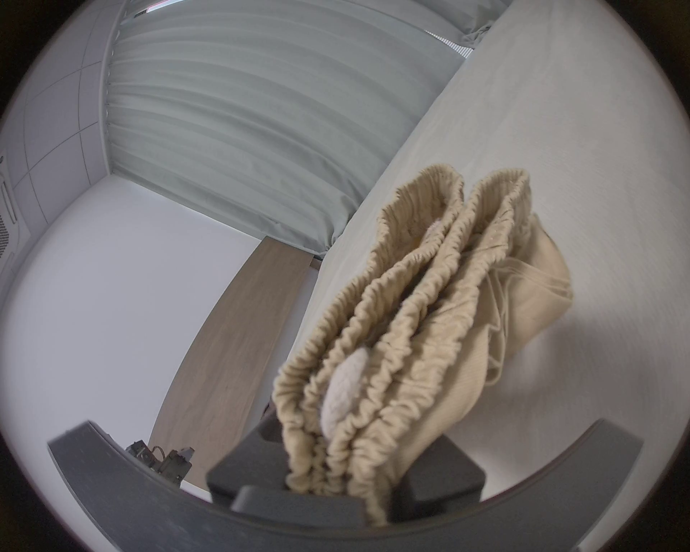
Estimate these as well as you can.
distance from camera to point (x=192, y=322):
83 cm
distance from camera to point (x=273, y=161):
92 cm
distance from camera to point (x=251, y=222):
122 cm
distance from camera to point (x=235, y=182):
103 cm
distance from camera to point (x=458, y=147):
25 cm
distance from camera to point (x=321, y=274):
111 cm
